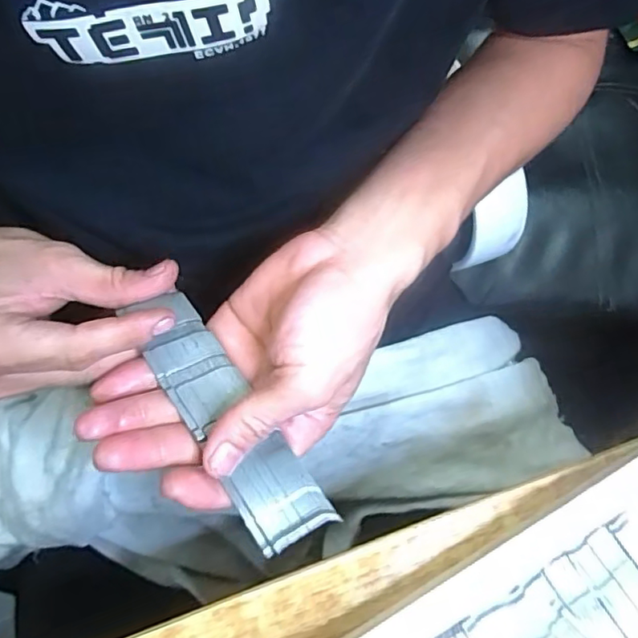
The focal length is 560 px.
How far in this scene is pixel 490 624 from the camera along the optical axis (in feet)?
0.73

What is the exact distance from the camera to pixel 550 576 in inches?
8.90

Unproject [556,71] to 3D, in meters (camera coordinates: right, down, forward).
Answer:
(0.145, -0.151, 0.318)

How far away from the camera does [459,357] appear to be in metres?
0.47

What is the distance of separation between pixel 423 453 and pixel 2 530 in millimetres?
297

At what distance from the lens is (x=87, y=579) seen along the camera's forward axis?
1.520 feet

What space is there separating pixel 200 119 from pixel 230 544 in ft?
1.10

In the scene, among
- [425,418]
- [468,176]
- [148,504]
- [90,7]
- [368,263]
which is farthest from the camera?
[425,418]

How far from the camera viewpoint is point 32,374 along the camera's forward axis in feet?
0.89

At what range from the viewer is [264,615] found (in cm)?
23.5

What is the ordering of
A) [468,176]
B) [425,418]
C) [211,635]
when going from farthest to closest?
[425,418]
[468,176]
[211,635]

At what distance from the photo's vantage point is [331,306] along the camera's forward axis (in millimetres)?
259

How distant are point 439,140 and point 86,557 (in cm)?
40.6

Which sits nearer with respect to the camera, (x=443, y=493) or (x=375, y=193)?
(x=375, y=193)

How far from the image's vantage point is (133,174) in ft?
1.07

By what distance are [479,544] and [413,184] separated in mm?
177

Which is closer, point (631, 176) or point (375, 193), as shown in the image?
point (375, 193)

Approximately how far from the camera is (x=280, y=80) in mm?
267

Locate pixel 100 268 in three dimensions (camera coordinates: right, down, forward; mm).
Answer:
(-112, -28, 295)

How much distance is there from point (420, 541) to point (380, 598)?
2.7 centimetres

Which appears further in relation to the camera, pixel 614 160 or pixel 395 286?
pixel 614 160

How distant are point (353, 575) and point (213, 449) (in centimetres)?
8.0

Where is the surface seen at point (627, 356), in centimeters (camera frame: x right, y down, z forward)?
(43.1, 5.0, 76.6)
